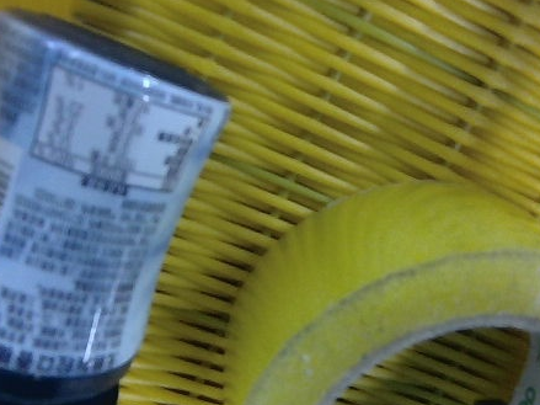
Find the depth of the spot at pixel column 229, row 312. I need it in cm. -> 16.7
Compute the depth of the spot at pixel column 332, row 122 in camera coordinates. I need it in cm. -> 15.5
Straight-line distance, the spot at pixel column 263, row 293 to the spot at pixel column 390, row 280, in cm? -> 4.2
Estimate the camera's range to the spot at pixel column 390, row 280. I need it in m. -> 0.113
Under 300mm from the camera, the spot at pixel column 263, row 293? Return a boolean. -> True
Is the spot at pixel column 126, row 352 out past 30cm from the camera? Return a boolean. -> False
